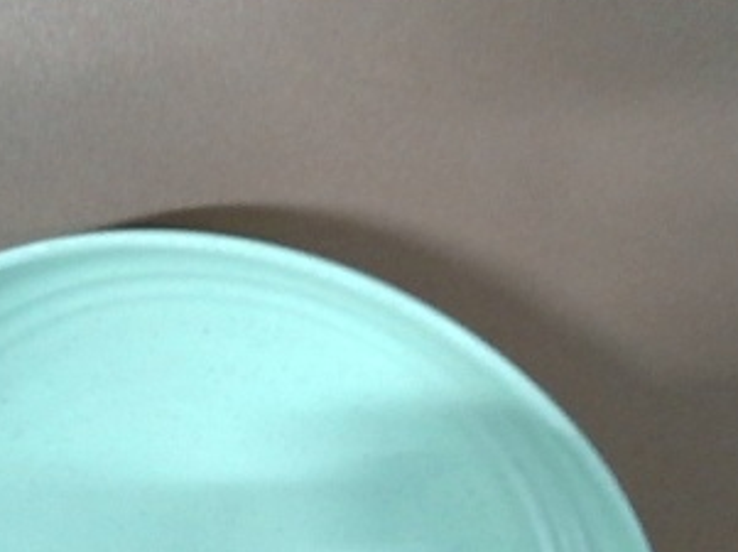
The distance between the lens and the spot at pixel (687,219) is 18.7 cm.
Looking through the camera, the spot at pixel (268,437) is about 20.4 cm away.
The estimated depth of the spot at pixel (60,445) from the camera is 21.1 cm.
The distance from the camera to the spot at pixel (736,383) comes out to 19.6 cm.
